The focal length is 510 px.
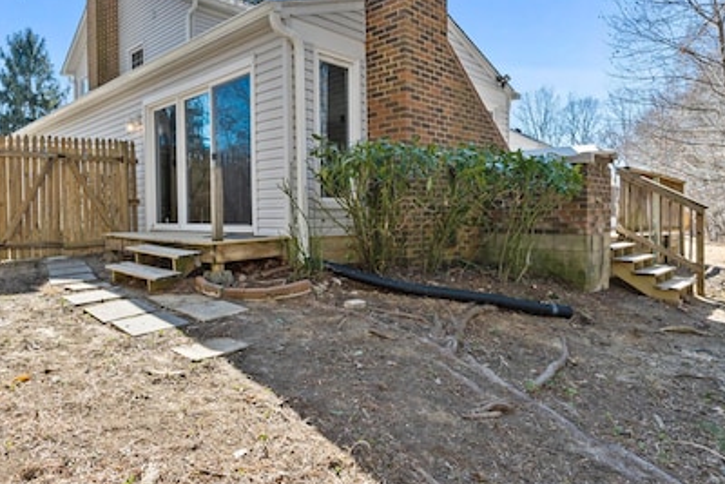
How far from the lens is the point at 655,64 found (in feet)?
46.1

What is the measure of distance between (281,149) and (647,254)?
4.88 metres

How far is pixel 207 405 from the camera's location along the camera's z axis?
2499 mm

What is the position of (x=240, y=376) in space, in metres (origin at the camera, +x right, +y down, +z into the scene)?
(-0.71, 0.76, 2.88)

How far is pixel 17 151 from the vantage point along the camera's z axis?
6665 millimetres

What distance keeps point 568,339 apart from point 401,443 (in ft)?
8.10

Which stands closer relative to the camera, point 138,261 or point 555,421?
point 555,421

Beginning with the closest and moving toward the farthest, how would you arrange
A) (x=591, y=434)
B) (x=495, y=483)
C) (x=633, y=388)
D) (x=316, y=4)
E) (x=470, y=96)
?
(x=495, y=483) < (x=591, y=434) < (x=633, y=388) < (x=316, y=4) < (x=470, y=96)

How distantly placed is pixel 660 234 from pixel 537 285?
9.87ft

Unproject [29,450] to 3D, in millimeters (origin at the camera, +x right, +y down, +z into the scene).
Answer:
(-1378, 860, 1989)

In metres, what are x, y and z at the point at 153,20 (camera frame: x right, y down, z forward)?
(-3.96, -4.17, 8.94)

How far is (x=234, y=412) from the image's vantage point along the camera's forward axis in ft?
8.07

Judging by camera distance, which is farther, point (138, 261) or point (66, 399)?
point (138, 261)

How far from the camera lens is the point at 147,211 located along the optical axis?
7.76 m

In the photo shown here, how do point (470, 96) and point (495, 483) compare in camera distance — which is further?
point (470, 96)

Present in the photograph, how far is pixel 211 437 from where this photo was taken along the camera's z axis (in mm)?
2215

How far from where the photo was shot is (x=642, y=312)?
571 centimetres

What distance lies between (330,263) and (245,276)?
895 mm

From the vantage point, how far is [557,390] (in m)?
3.37

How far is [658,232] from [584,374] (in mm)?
4802

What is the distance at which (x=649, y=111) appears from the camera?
16659mm

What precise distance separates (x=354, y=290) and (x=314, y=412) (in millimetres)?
2380

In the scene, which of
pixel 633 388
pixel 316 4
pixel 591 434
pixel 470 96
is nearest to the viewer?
pixel 591 434
